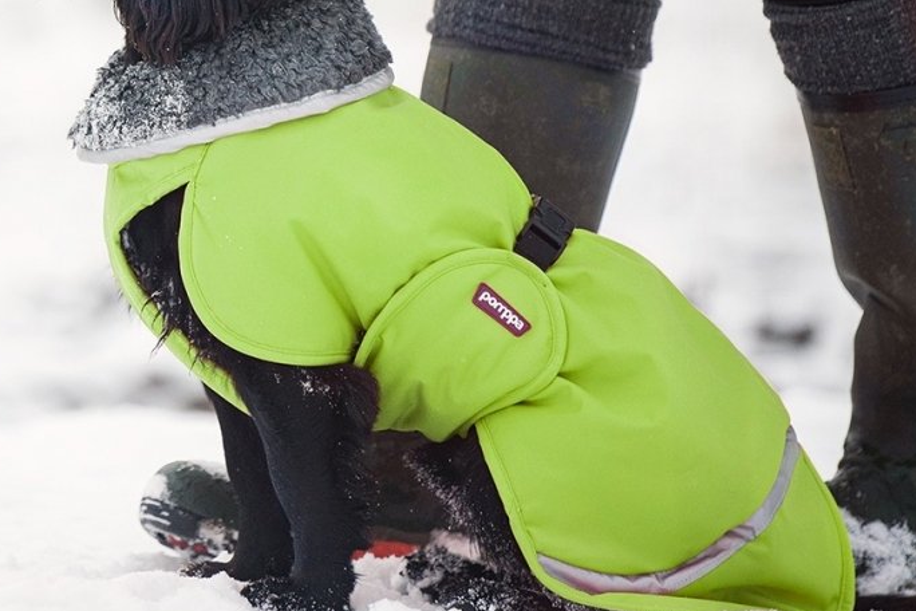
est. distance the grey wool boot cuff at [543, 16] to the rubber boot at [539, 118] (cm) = 8
